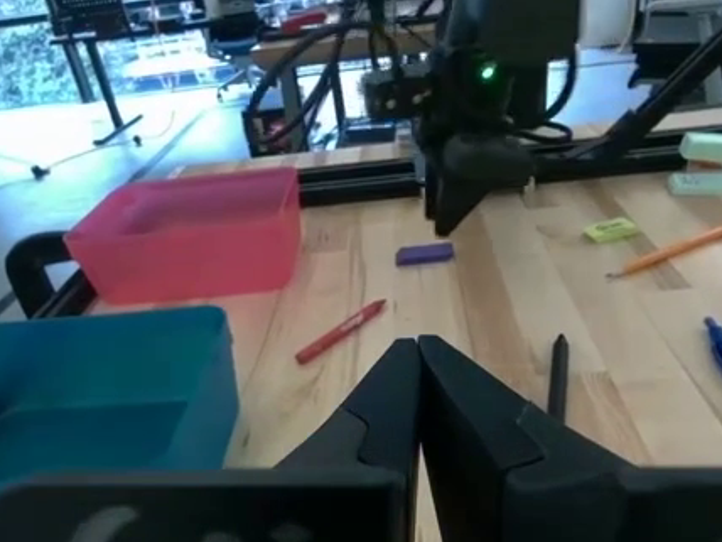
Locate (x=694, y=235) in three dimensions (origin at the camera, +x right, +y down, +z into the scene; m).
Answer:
(0.279, -0.030, 0.454)

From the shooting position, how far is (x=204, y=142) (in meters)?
3.306

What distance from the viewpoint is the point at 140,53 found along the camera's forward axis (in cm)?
366.0

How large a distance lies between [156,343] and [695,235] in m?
0.429

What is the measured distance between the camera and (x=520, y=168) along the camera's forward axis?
35.2 cm

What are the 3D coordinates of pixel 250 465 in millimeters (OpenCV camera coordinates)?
(-62, 108, 305)

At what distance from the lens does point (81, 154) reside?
3.512 metres

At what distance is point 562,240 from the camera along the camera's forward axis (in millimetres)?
471

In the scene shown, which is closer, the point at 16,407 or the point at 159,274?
the point at 16,407

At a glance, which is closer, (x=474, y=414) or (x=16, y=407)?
(x=474, y=414)

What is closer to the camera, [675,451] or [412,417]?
[412,417]

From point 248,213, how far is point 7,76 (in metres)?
4.298

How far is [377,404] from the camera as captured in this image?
0.075m

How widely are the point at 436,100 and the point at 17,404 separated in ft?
1.123

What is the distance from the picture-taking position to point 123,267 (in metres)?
0.448

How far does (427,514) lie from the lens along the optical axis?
266 millimetres

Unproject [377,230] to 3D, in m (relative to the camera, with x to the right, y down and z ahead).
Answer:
(0.015, -0.039, 0.530)

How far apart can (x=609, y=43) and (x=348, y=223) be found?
418.4cm

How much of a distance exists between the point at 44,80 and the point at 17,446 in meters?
4.352

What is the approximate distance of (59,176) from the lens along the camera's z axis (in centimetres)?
325.9

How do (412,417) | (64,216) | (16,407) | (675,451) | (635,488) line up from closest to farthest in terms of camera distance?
(635,488) → (412,417) → (675,451) → (16,407) → (64,216)

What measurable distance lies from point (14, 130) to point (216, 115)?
1506 mm

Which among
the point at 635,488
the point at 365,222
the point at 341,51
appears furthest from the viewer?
the point at 341,51
